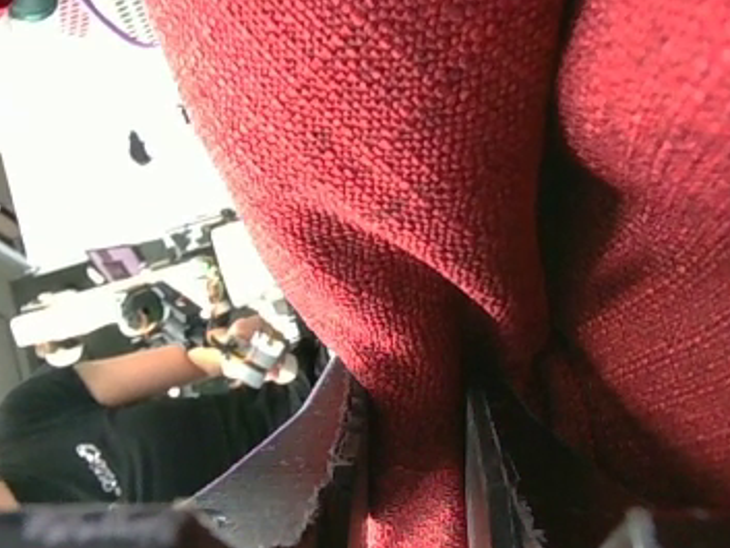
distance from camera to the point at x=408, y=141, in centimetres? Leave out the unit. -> 8.6
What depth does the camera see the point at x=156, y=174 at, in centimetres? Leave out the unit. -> 301.7
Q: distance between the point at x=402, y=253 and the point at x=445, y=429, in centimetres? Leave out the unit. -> 3.5
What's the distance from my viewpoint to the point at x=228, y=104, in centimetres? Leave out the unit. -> 9.4
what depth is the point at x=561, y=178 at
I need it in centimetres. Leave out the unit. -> 9.9
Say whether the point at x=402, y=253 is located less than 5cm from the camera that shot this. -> No.
